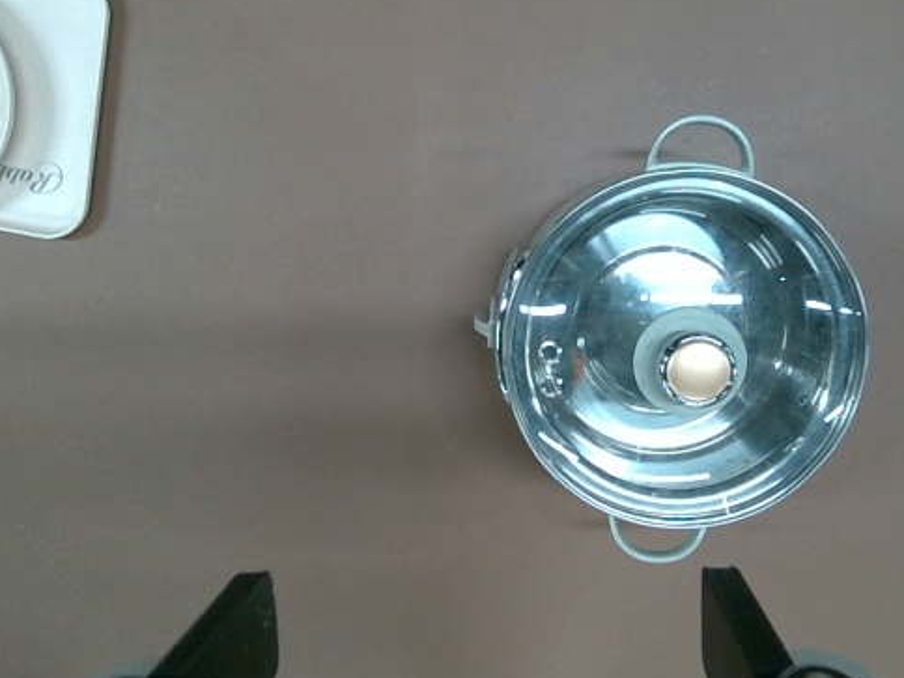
Question: In this image, is the pot narrower than 10 cm?
Options: No | Yes
Answer: No

Question: Depth check: which is nearer the camera, the pot or the tray seen at (43, 8)?
Options: the tray | the pot
Answer: the pot

